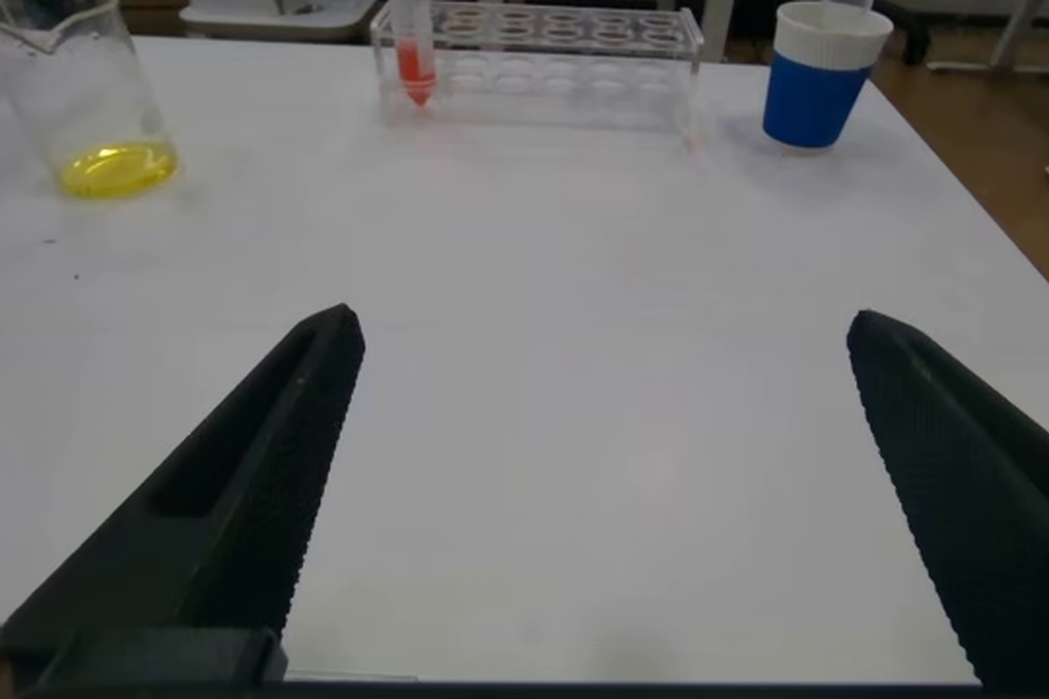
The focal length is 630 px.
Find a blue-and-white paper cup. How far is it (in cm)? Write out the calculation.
Position in the image: (832, 35)
Edge pixels: (772, 68), (864, 81)
Apparent size = sqrt((864 - 772)^2 + (81 - 68)^2) = 93 px
True size ≈ 6.5 cm
Depth = focal length * true size / apparent size = 630 * 6.5 / 93 = 44.0 cm
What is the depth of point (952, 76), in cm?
265.1
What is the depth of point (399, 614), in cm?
22.5
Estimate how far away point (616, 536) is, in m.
0.25
